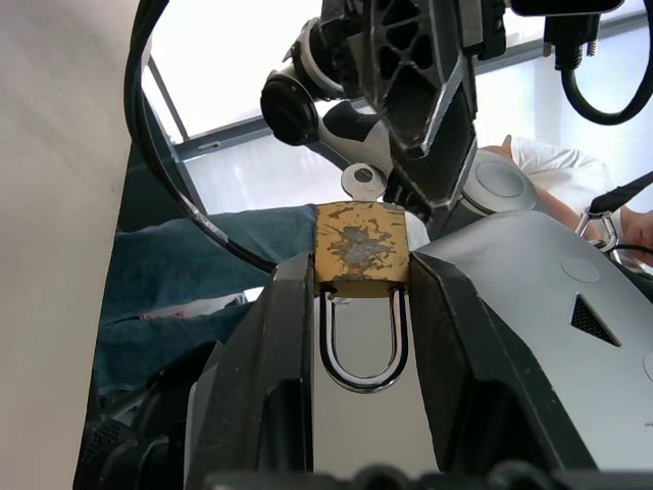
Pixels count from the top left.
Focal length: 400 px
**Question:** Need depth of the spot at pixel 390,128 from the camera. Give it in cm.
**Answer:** 10.3

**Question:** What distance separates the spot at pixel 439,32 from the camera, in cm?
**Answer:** 9.6

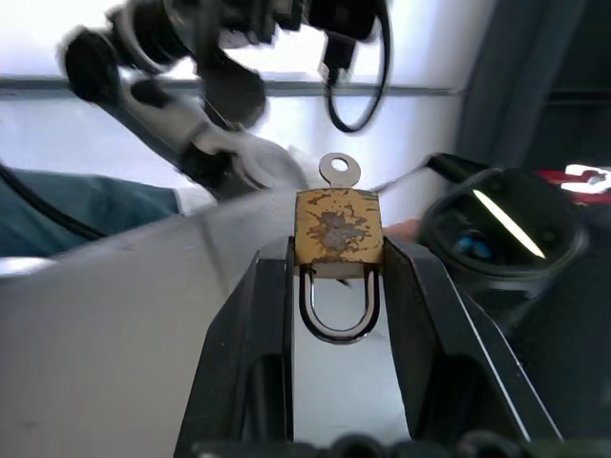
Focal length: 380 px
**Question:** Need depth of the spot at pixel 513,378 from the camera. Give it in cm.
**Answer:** 6.0

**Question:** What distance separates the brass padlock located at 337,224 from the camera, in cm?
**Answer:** 9.9

